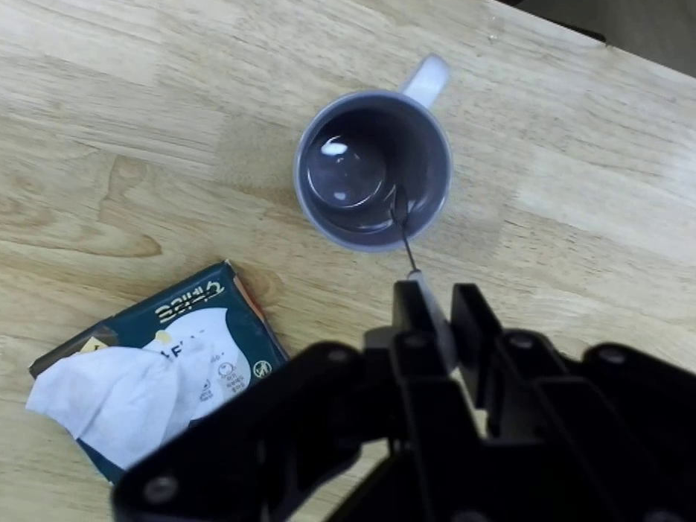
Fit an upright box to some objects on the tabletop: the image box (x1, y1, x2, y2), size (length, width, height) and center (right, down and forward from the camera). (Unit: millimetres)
- gray mug: [294, 55, 452, 252]; [102, 83, 126]; [7, -68, 347] mm

